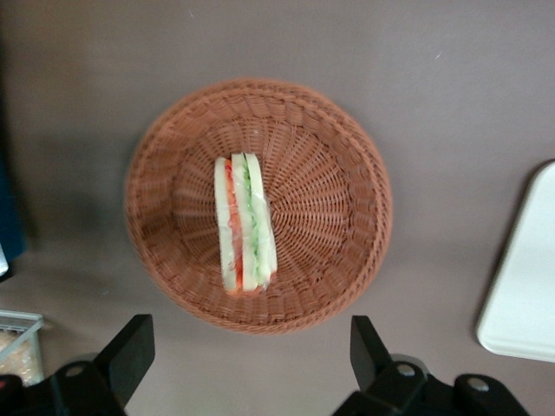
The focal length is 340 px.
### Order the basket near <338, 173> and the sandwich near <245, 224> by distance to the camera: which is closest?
sandwich

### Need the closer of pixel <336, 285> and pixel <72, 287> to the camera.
pixel <336, 285>

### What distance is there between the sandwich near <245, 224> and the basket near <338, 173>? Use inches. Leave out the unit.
5.1

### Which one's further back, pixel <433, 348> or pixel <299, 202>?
pixel <433, 348>

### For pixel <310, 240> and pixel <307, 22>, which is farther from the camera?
pixel <310, 240>

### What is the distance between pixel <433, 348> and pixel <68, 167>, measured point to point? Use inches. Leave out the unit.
21.3

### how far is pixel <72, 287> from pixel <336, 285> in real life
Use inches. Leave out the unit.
14.6

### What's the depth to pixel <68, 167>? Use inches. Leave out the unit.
16.5

